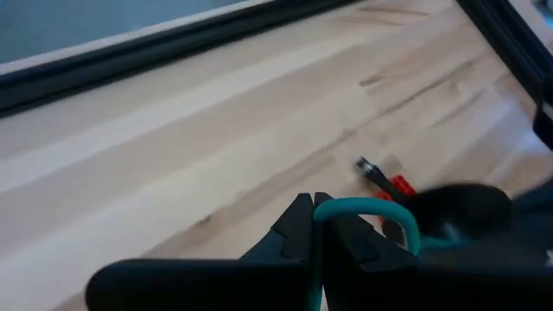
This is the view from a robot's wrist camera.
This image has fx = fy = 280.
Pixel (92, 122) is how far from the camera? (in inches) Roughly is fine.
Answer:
9 in
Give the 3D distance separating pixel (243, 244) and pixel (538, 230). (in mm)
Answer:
188 mm
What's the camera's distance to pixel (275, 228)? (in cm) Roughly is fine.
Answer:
7 cm
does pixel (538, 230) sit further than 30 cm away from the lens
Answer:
No
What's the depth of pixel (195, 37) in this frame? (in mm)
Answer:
258 mm
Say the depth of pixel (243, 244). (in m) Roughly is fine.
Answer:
0.23 m
